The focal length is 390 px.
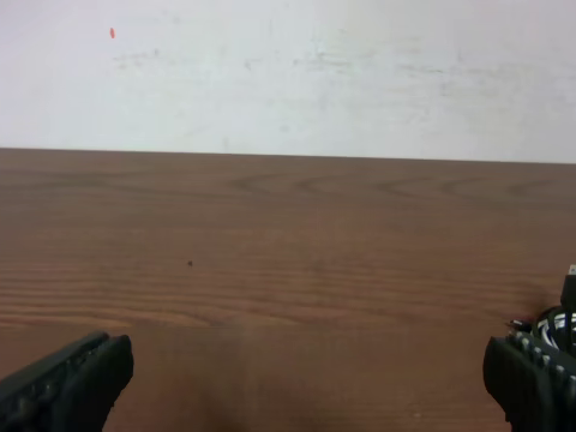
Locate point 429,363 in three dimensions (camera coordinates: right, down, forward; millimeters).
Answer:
(109, 114, 294)

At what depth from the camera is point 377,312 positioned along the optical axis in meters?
0.337

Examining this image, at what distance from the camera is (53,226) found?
435 mm

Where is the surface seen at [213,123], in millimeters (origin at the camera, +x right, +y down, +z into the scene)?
(-112, -140, 597)

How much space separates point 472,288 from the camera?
367mm

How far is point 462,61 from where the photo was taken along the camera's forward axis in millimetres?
560

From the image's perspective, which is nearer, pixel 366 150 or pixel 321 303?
pixel 321 303

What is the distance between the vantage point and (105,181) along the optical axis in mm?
529

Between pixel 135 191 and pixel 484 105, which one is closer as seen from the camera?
pixel 135 191

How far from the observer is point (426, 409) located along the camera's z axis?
26.1 centimetres

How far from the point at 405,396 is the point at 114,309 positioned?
24.2 cm

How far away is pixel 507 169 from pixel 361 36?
0.318m

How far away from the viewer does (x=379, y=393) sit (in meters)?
0.271

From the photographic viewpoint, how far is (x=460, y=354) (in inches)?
11.84

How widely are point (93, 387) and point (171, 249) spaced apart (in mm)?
331

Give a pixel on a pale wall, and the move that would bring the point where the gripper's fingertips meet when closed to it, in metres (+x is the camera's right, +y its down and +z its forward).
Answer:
(309,72), offset (0.026, -0.241, 0.468)

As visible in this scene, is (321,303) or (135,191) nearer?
(321,303)

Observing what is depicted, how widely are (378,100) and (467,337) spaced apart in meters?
0.388
